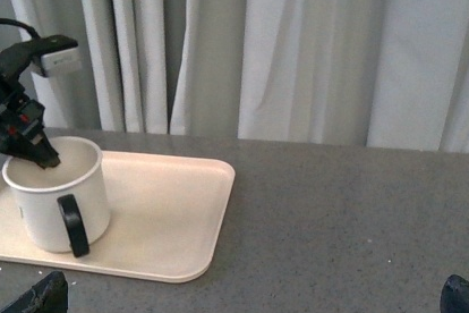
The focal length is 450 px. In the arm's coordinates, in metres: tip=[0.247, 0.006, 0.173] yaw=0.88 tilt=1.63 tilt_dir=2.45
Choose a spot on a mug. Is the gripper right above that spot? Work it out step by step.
Mug: pixel (53, 192)
Where the gripper would land: below the image
Error right in the image: about -0.162 m
Error up in the image: about 0.285 m
Image right, in the arm's axes = (cos(yaw), sin(yaw)) = (cos(0.88), sin(0.88)) = (0.637, 0.771)
Image up, in the arm's axes = (-sin(yaw), cos(yaw)) = (-0.771, 0.637)
Move = error right * image right + error up * image up = -0.162 * (0.637, 0.771) + 0.285 * (-0.771, 0.637) = (-0.323, 0.057) m
Goal = tip + move = (0.247, 0.006) + (-0.323, 0.057) = (-0.076, 0.063) m
Distance to move = sqrt((-0.323)^2 + 0.057^2) = 0.328 m
Lined up (within 0.02 m)? 0.328 >= 0.02, so no
